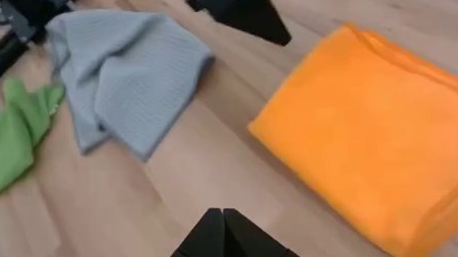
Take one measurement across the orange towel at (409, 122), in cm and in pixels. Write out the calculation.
Real span ≈ 15.2 cm
Endpoints: (333, 208), (452, 75)
Span in pixels = √((452 − 333)² + (208 − 75)²) = 178 px
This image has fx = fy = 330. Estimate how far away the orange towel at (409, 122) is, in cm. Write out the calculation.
Depth = focal length × real span / span in pixels = 330 × 15.2 / 178 = 28.2 cm
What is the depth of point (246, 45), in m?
0.409
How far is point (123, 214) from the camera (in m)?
0.391
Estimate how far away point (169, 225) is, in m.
0.360
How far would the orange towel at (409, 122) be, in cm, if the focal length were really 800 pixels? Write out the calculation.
Depth = focal length × real span / span in pixels = 800 × 15.2 / 178 = 68.3 cm
